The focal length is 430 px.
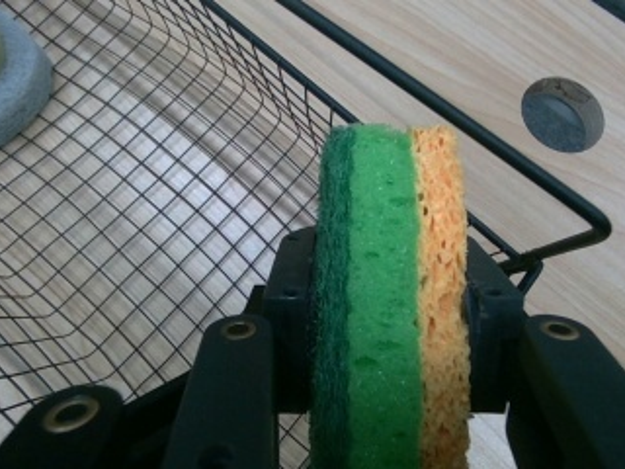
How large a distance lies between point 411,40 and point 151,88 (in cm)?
15.0

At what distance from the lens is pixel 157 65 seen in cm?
23.8

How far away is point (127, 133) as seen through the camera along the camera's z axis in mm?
227

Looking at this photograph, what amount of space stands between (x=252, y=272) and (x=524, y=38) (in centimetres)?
21.4

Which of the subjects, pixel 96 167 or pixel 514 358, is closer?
pixel 514 358

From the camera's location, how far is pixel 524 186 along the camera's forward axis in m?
0.22

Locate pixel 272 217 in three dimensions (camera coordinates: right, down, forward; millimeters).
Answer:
(-20, -8, 215)

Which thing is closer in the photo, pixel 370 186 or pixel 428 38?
pixel 370 186

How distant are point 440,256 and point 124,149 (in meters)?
0.20

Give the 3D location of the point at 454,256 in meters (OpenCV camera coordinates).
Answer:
(0.025, 0.004, 0.075)

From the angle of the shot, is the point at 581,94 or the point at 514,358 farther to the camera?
the point at 581,94

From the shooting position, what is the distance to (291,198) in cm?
21.8

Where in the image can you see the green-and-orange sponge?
(393, 294)

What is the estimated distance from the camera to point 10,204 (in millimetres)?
215

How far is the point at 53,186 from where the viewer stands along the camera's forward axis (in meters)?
0.22

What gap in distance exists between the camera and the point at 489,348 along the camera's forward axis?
7.3 cm

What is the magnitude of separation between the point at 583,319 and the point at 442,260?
177mm

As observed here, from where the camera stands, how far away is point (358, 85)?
0.24m
